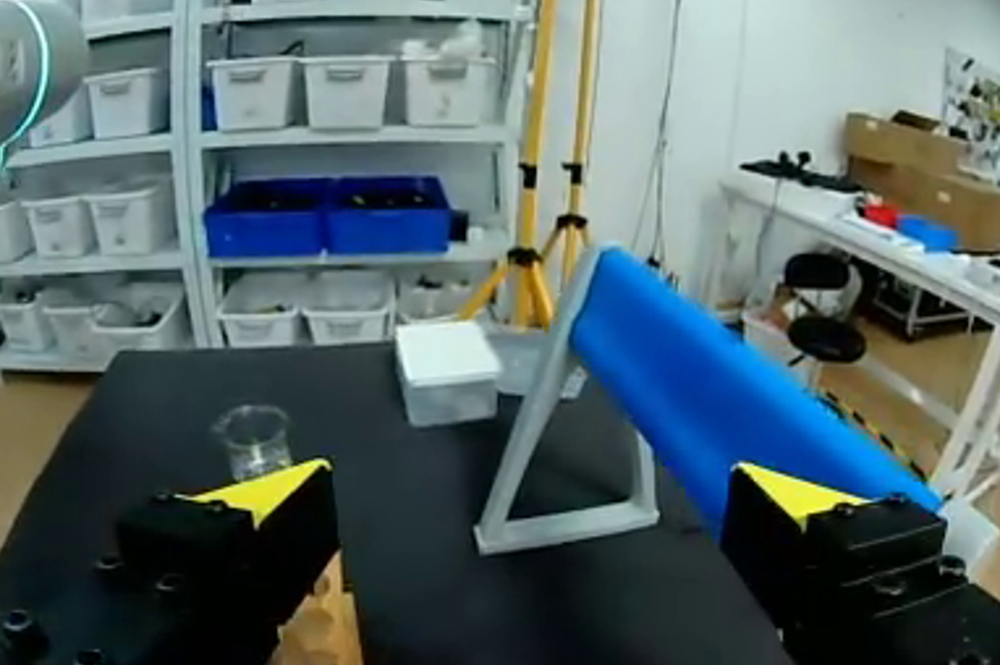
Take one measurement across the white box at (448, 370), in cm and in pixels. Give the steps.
Actual size ≈ 11.5 cm
Opposite edges: (398, 377), (502, 363)
Apparent size = √((502 − 398)² + (377 − 363)²) = 105 px
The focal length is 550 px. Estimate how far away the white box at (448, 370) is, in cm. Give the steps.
Depth = focal length × actual size ÷ apparent size = 550 × 11.5 ÷ 105 = 60.2 cm
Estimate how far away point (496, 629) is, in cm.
34.9
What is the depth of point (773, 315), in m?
2.21
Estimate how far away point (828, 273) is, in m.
1.93
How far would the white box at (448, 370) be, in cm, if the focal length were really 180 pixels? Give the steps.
Depth = focal length × actual size ÷ apparent size = 180 × 11.5 ÷ 105 = 19.7 cm
